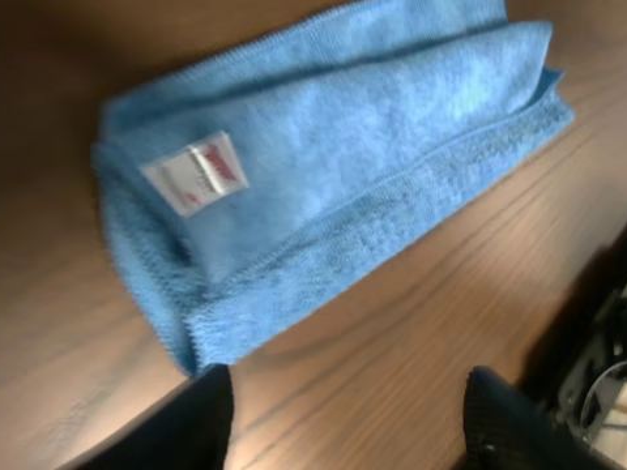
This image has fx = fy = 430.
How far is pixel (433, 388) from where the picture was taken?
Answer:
Seen from the camera, pixel (433, 388) lies at a depth of 25.9cm.
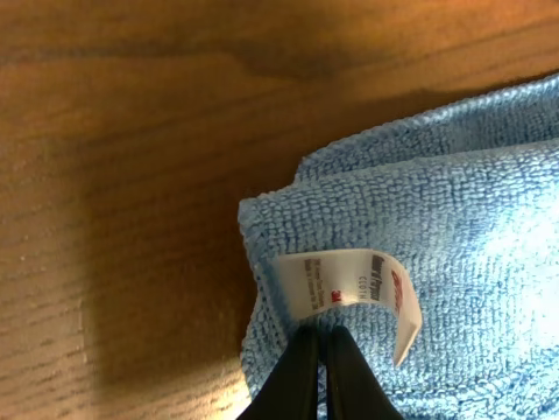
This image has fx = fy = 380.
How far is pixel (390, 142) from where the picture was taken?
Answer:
Seen from the camera, pixel (390, 142) lies at a depth of 9.6cm.
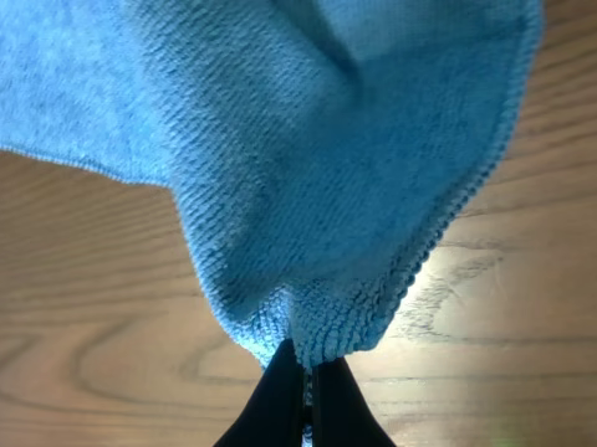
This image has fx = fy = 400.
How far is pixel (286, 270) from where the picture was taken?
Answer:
Seen from the camera, pixel (286, 270) lies at a depth of 12.2cm.
